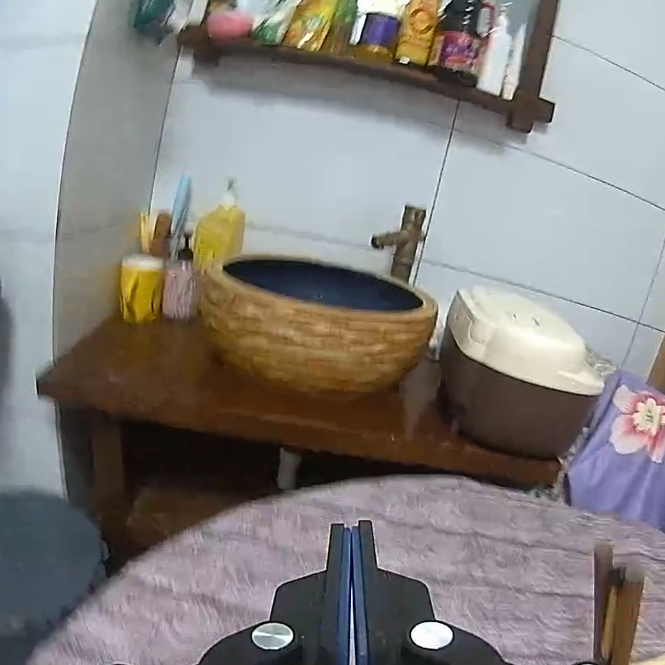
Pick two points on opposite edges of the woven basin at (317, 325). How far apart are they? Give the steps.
Real size ~ 33.9 cm
Edges: (195, 303), (425, 349)
Apparent size = sqrt((425 - 195)**2 + (349 - 303)**2) = 235 px
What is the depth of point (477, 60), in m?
0.750
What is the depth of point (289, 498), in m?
0.499
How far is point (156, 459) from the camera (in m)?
0.862
